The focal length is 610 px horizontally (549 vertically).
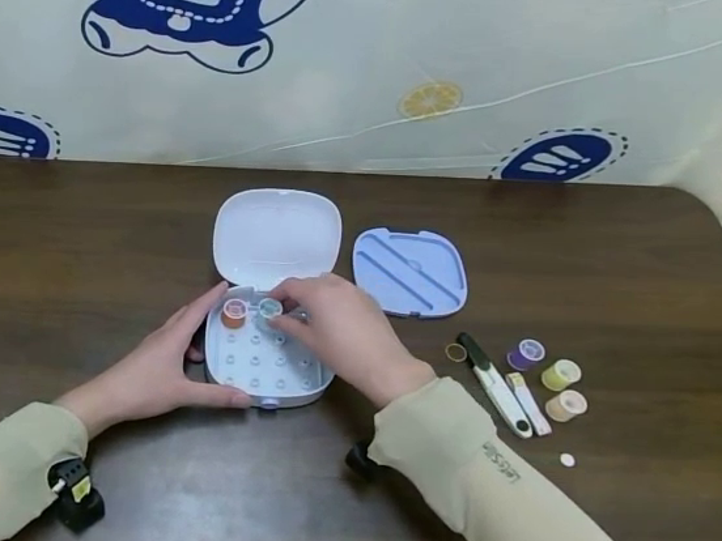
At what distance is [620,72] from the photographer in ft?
2.111

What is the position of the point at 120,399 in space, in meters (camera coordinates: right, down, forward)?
(-0.186, 0.113, 0.465)

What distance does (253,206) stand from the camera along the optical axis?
54.5 centimetres

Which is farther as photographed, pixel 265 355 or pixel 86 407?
pixel 265 355

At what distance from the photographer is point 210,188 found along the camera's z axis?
0.711 m

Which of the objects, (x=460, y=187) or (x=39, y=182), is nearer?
(x=39, y=182)

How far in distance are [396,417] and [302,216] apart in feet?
0.677

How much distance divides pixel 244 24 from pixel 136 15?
9.6 cm

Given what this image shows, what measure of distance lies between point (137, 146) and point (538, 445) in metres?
0.520

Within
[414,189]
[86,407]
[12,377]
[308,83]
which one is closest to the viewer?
[86,407]

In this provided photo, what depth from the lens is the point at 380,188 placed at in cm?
76.8

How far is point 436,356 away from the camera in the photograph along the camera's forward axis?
629 millimetres

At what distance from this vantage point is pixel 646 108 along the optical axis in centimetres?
70.0

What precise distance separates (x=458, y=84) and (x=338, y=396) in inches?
13.99

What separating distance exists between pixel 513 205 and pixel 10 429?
0.617 m

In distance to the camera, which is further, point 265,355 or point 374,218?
point 374,218

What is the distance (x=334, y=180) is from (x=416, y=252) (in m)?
0.151

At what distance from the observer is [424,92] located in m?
0.630

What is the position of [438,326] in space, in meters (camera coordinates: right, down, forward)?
(0.075, 0.061, 0.652)

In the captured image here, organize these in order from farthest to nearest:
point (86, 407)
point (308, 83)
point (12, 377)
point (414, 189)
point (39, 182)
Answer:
point (414, 189)
point (39, 182)
point (308, 83)
point (12, 377)
point (86, 407)

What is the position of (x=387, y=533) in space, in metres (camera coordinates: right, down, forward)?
(0.018, 0.230, 0.528)

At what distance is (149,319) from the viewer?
60.0 cm

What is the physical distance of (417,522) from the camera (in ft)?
1.767
